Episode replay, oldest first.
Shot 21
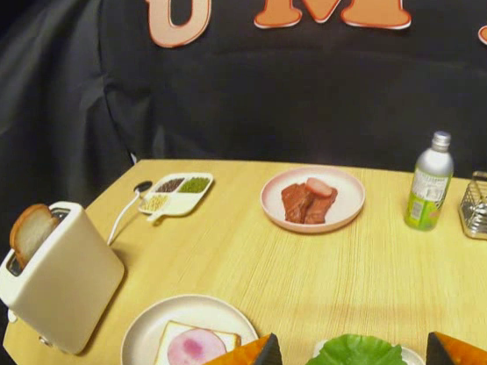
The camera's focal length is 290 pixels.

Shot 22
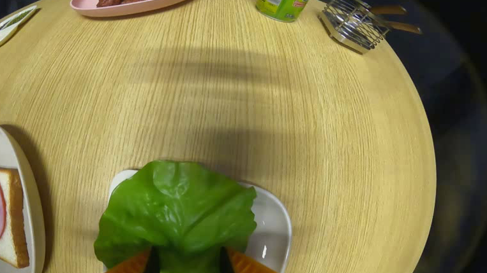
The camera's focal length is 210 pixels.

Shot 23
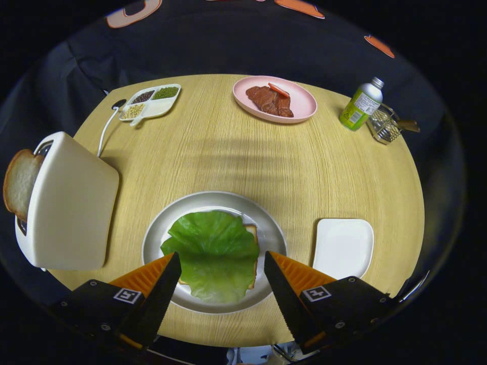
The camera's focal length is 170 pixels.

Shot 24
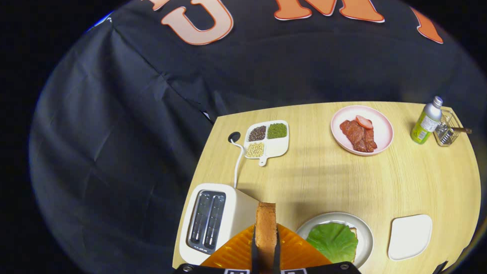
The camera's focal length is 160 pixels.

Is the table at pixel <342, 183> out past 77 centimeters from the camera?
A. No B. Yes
A
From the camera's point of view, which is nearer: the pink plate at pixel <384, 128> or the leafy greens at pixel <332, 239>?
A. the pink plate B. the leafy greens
B
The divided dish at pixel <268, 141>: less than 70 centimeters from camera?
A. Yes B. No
A
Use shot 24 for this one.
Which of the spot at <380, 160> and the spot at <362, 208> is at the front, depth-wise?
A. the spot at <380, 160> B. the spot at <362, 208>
B
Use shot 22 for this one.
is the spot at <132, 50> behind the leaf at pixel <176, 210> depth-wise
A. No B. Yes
B
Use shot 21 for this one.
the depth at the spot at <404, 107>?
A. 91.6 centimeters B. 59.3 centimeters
B
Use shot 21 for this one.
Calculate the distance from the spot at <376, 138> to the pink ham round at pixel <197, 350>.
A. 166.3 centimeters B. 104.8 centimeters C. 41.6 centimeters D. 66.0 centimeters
D
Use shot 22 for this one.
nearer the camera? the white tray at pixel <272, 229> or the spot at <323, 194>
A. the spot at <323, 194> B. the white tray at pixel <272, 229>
B
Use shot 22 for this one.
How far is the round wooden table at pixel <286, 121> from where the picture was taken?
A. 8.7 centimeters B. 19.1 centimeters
B
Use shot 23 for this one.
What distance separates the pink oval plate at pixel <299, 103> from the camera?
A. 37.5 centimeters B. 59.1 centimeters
A
